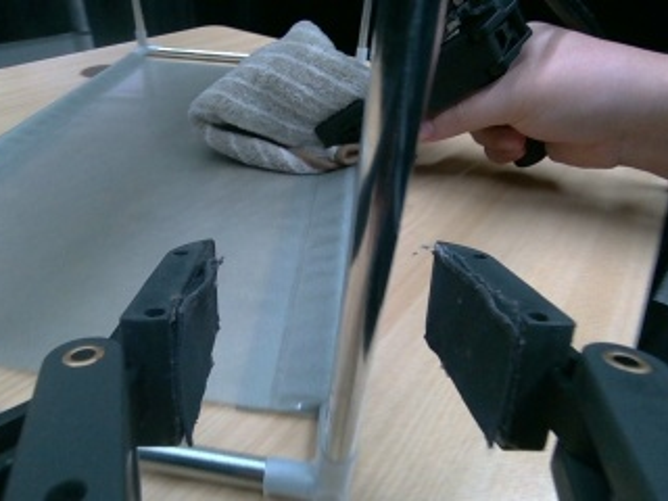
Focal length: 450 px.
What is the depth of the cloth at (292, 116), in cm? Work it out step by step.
True size ≈ 10.7 cm
Edges: (238, 159), (361, 62)
Size in the image = √((361 - 238)² + (159 - 62)²) = 157 px
Depth = focal length · true size / size in the image = 450 · 10.7 / 157 = 30.7 cm
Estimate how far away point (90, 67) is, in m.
0.51
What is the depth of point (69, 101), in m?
0.41
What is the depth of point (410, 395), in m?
0.18
